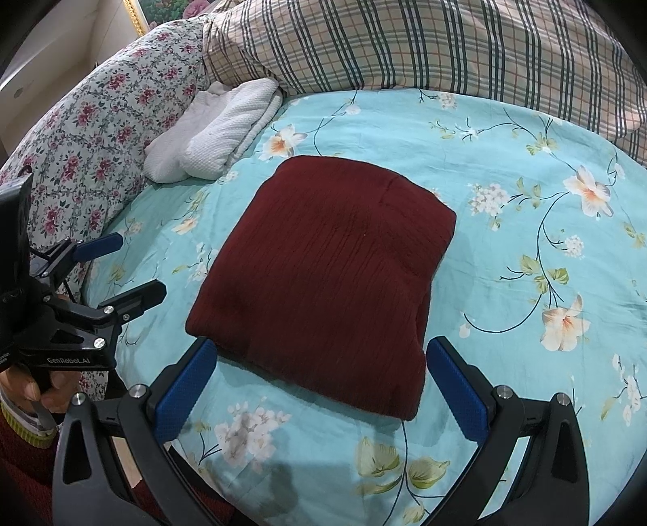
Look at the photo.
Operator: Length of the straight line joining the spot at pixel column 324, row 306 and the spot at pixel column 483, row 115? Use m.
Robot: 0.443 metres
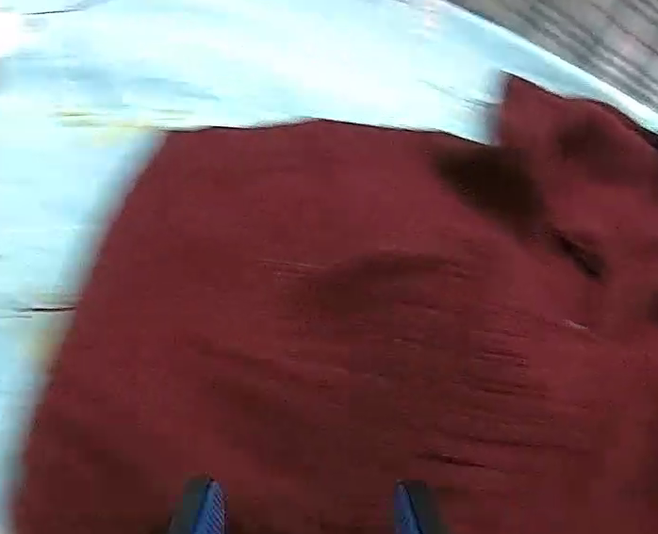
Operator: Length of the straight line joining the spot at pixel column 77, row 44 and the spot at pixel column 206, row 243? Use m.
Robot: 0.160 metres
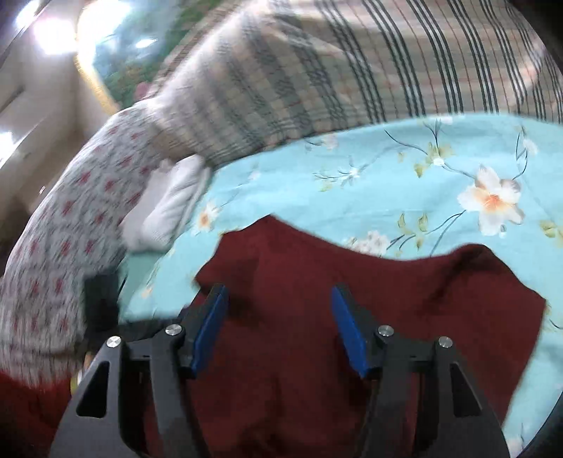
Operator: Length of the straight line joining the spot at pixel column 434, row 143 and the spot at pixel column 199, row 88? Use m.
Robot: 0.525 metres
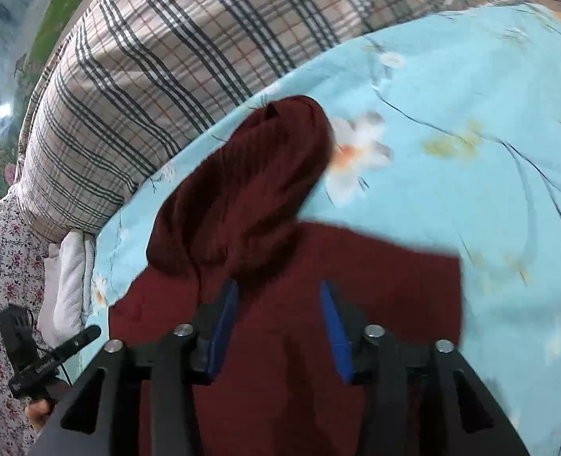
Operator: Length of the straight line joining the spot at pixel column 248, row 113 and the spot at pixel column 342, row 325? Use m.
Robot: 0.320 metres
